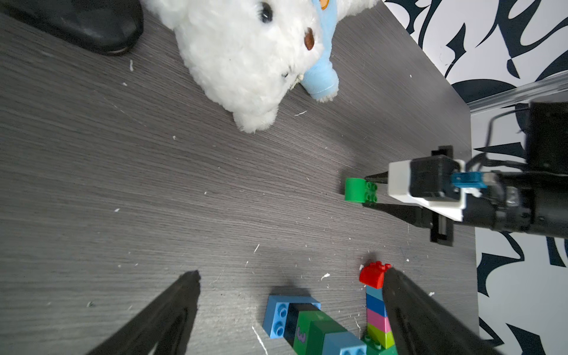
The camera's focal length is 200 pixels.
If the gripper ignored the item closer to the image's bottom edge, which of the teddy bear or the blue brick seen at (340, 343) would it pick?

the teddy bear

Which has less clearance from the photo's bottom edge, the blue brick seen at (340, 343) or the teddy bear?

the blue brick

